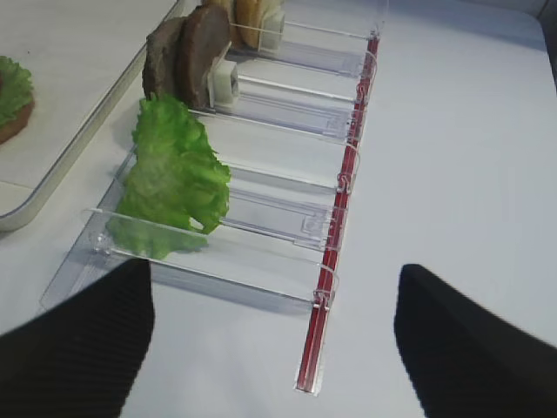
Operator: Which side of the lettuce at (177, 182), right or left from the camera's view, can a gripper come in from sideways with no risk of bumping the red strip?
Robot: left
Operator: A person facing the same way as the camera: which side of the lettuce is the red strip on for them, right or left?
Robot: right
